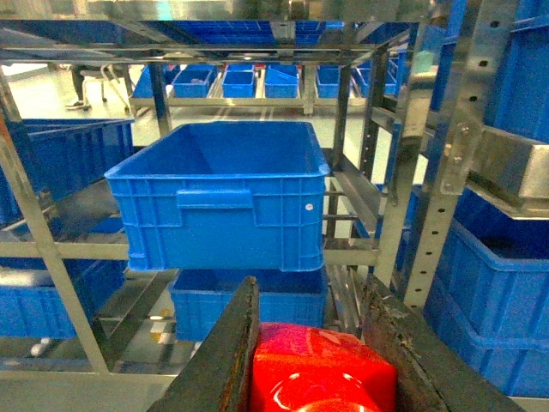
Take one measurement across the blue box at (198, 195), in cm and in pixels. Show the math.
Real size ≈ 30.2 cm
Edge pixels: (114, 195), (322, 196)
Size in the image = √((322 − 114)² + (196 − 195)²) = 208 px
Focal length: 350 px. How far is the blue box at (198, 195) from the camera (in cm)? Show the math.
Distance from the camera = focal length × real size / size in the image = 350 × 30.2 / 208 = 50.8 cm
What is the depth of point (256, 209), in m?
0.502
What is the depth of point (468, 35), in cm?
48.5
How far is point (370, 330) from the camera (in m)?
0.074
